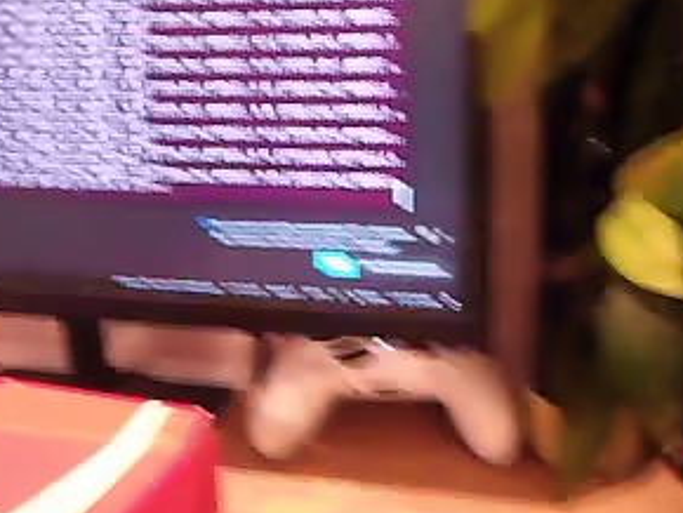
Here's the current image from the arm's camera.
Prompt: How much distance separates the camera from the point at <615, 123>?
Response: 55.3 centimeters.

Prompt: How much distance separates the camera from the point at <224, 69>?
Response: 49.4 centimeters.

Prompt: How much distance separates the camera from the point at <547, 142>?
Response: 56.9 centimeters.

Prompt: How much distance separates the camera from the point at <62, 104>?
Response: 52.5 centimeters.

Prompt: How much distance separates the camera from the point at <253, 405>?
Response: 64.0 centimeters.

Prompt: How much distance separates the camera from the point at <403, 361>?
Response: 63.1 centimeters.

